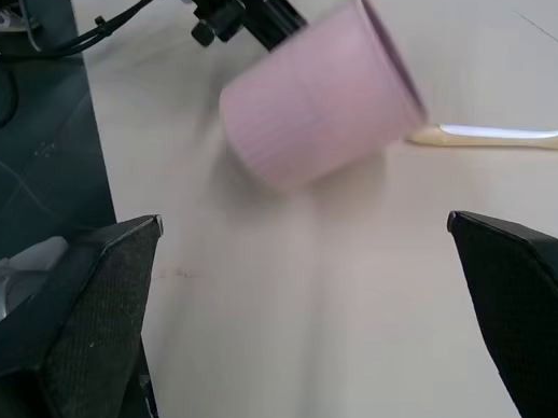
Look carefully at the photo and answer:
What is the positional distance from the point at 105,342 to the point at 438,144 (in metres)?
0.277

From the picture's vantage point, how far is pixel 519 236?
7.6 cm

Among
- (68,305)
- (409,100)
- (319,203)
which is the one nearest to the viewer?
(68,305)

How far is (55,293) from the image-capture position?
65 mm

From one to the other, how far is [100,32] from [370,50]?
245 millimetres

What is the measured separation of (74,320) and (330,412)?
0.603 ft

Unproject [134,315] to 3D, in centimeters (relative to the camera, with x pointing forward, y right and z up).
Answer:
(8.5, -2.9, -2.1)

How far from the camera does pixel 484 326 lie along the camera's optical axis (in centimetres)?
8.7

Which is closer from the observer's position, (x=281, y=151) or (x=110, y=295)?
(x=110, y=295)

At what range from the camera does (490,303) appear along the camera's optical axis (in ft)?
0.274

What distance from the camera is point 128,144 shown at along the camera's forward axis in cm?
31.5

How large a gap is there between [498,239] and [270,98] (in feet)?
0.506

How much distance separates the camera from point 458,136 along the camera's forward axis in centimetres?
29.0

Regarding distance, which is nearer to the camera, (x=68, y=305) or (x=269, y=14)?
(x=68, y=305)

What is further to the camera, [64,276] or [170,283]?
[170,283]

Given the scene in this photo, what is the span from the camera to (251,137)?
0.224 m

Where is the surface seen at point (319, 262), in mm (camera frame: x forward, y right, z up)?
(260, 25, -32)

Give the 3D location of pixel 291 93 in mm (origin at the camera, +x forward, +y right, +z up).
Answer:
(208, 6, 57)

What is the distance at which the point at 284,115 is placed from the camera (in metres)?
0.213

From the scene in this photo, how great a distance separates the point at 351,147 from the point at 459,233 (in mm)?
124

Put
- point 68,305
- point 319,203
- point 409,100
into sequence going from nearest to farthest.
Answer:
1. point 68,305
2. point 409,100
3. point 319,203

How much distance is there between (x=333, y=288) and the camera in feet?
0.822

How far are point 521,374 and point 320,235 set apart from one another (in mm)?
197
